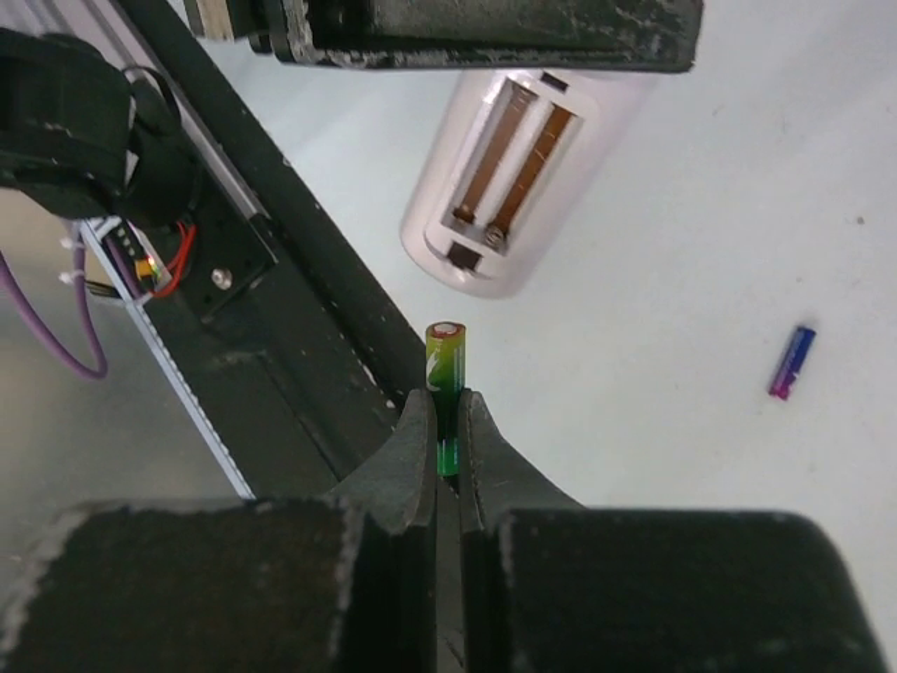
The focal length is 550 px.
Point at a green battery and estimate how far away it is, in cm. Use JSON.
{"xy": [446, 337], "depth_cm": 14.1}
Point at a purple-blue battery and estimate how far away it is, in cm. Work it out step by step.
Position in the image: (802, 340)
Edges: (777, 396), (807, 328)
Apparent size = √((807 - 777)² + (396 - 328)²) = 74 px
True size ≈ 4.3 cm
Depth = focal length × true size / apparent size = 550 × 4.3 / 74 = 32.0 cm
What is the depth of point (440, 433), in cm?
10.8
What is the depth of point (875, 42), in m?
0.318
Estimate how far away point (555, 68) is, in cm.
11.7
